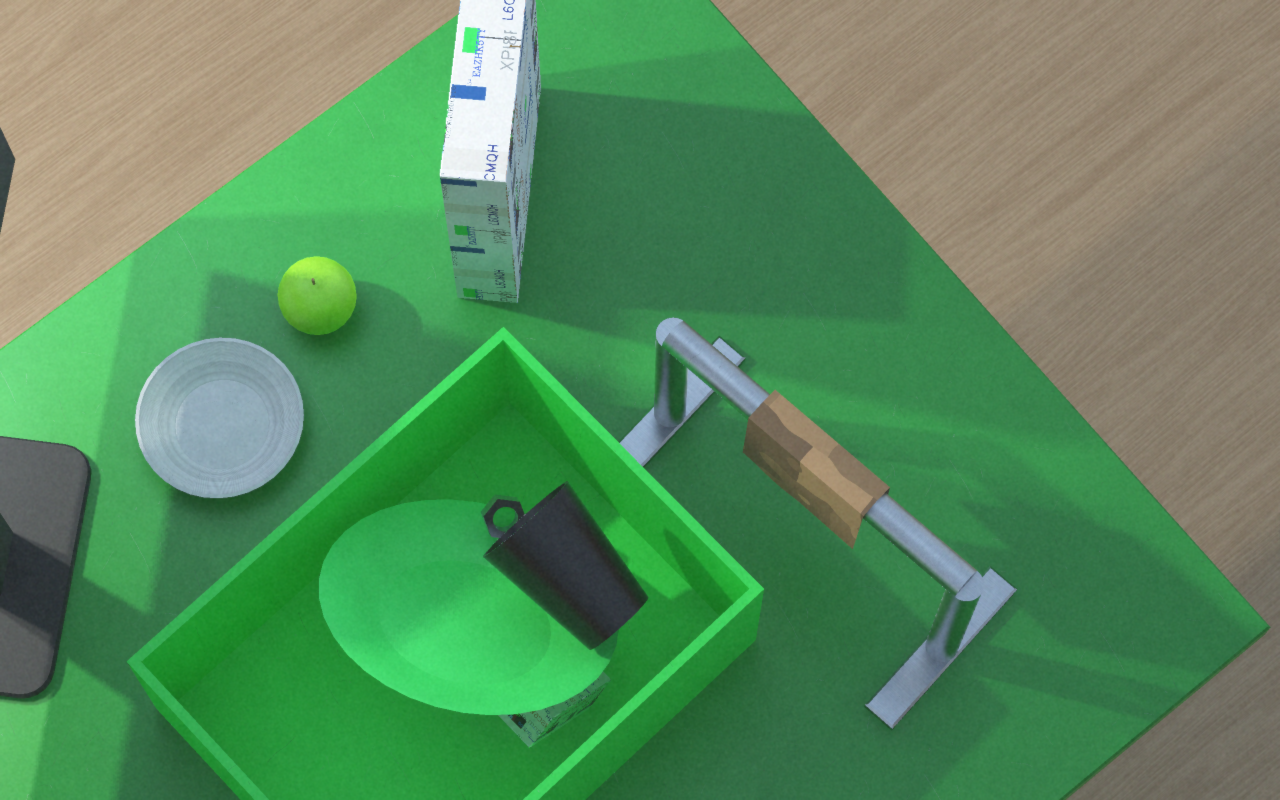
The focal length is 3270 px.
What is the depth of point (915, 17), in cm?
391.4
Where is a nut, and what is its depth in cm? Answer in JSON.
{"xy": [496, 505], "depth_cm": 265.9}
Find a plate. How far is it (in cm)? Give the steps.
Location: (219, 417)
Edges: (160, 476), (278, 359)
Apparent size = √((278 - 160)² + (476 - 359)²) = 166 px
True size ≈ 14.0 cm
Depth = focal length × true size / apparent size = 3270 × 14.0 / 166 = 275.8 cm
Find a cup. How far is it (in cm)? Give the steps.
Location: (569, 568)
Edges: (523, 517), (622, 625)
Apparent size = √((622 - 523)² + (625 - 517)²) = 147 px
True size ≈ 11.6 cm
Depth = focal length × true size / apparent size = 3270 × 11.6 / 147 = 258.0 cm
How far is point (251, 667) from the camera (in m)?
2.713
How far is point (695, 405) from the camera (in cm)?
277.5
